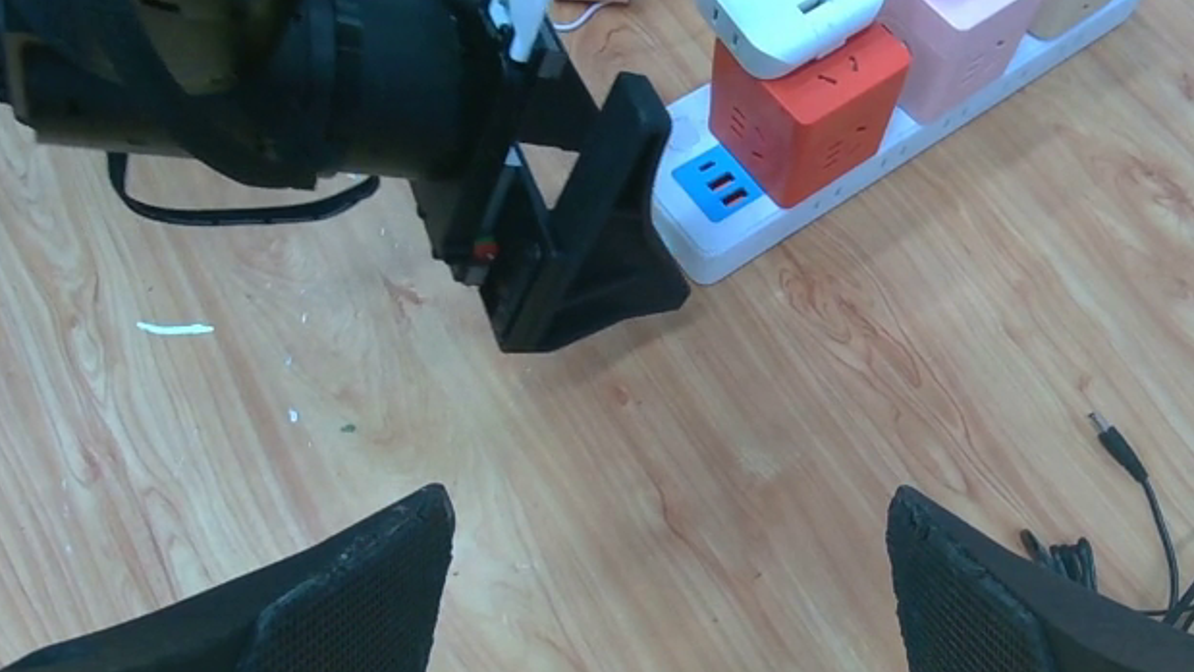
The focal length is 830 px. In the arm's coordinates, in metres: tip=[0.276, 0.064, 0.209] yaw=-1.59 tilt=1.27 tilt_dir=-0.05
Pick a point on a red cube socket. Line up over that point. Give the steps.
Red cube socket: pixel (801, 124)
Spot straight below the gripper: (639, 639)
Error right in the picture ≈ 0.055 m
Error up in the picture ≈ 0.180 m
Picture right, in the arm's axes = (cos(yaw), sin(yaw)) = (cos(-1.59), sin(-1.59)) = (-0.019, -1.000)
Picture up, in the arm's axes = (-sin(yaw), cos(yaw)) = (1.000, -0.019)
Move = error right · picture right + error up · picture up = 0.055 · (-0.019, -1.000) + 0.180 · (1.000, -0.019) = (0.179, -0.058) m
New position = tip + move = (0.276, 0.064) + (0.179, -0.058) = (0.455, 0.006) m
Length of the move = √(0.179² + (-0.058)²) = 0.188 m
Lined up already (within 0.02 m)? 0.188 ≥ 0.02, so no
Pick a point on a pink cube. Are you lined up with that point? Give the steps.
Pink cube: pixel (961, 26)
Spot straight below the gripper: (639, 639)
Error right in the picture ≈ 0.123 m
Error up in the picture ≈ 0.233 m
Picture right, in the arm's axes = (cos(yaw), sin(yaw)) = (cos(-1.59), sin(-1.59)) = (-0.019, -1.000)
Picture up, in the arm's axes = (-sin(yaw), cos(yaw)) = (1.000, -0.019)
Move = error right · picture right + error up · picture up = 0.123 · (-0.019, -1.000) + 0.233 · (1.000, -0.019) = (0.231, -0.127) m
New position = tip + move = (0.276, 0.064) + (0.231, -0.127) = (0.507, -0.063) m
Length of the move = √(0.231² + (-0.127)²) = 0.264 m
Lined up (within 0.02 m)? 0.264 ≥ 0.02, so no
